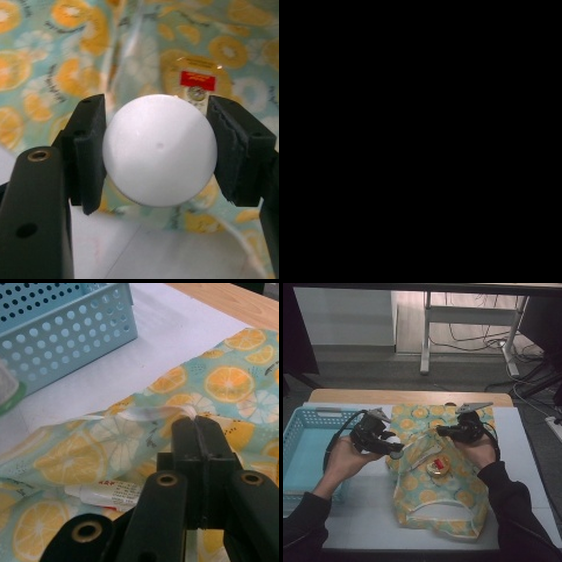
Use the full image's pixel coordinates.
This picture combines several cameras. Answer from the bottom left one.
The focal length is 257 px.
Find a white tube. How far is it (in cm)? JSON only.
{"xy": [104, 494], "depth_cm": 20.0}
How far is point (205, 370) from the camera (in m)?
0.287
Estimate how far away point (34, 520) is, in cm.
21.5
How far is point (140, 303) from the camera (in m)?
0.414
